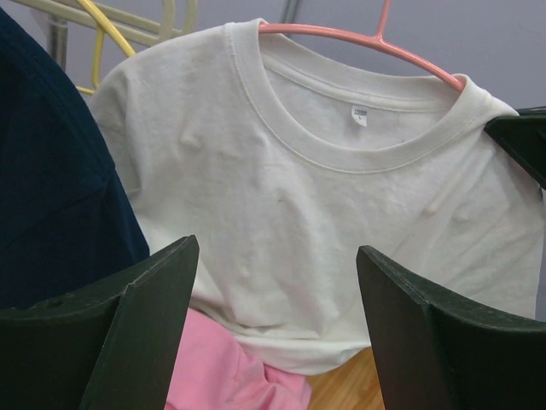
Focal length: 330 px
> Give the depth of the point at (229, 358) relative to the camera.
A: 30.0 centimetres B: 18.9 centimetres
A
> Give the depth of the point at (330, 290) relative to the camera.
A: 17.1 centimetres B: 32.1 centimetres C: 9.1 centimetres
B
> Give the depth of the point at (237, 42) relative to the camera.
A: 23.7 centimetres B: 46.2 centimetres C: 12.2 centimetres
A
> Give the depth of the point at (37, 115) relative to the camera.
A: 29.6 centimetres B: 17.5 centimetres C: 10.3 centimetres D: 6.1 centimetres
B
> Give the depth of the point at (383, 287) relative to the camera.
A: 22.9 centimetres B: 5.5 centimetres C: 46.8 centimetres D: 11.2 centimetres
D
